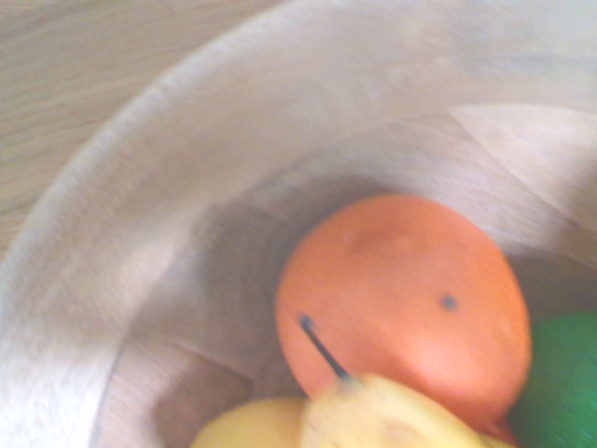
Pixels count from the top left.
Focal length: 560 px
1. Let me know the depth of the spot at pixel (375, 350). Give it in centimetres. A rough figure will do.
The depth is 16 cm.
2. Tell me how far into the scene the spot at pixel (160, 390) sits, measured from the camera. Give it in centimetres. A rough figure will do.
I'd say 19 cm.
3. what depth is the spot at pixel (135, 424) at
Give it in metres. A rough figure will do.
The depth is 0.19 m.
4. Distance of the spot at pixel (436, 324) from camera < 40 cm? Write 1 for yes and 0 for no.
1
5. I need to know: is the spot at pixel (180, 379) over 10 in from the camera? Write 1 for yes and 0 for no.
0
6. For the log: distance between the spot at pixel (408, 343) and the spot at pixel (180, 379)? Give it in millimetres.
84 mm
